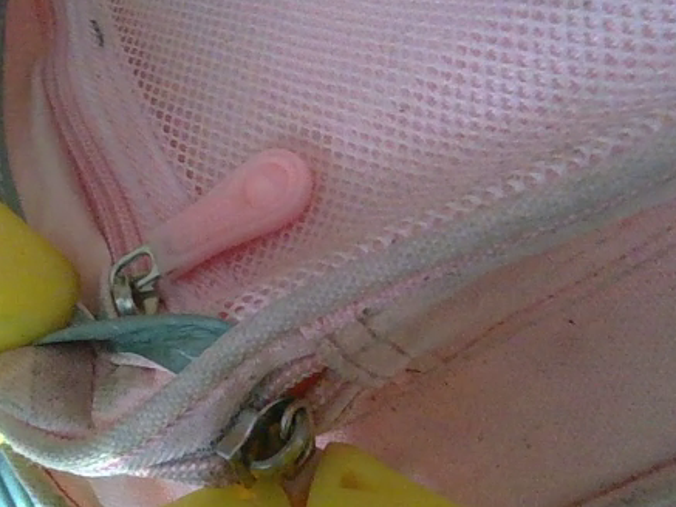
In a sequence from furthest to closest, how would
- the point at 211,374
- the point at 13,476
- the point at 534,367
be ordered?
1. the point at 13,476
2. the point at 534,367
3. the point at 211,374

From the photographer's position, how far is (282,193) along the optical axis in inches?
3.71

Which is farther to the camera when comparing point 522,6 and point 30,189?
point 30,189

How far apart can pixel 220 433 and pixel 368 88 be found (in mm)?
56

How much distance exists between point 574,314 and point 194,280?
0.060m

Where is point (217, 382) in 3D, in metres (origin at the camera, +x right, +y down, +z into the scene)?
(-0.016, 0.017, 0.077)

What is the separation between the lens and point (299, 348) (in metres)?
0.080

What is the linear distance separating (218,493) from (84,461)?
21mm

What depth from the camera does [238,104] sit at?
0.104m

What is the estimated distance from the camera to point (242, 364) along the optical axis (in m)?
0.078

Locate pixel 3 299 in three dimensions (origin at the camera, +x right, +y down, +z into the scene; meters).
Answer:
(-0.053, 0.007, 0.093)

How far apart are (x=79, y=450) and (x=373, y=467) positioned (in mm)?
41

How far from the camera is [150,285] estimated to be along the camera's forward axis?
0.099 m

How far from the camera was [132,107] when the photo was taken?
114 mm

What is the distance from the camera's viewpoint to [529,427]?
0.102 m

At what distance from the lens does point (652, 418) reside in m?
0.097

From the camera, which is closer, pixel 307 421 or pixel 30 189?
pixel 307 421

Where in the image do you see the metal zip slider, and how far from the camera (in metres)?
[274, 433], 0.082 metres
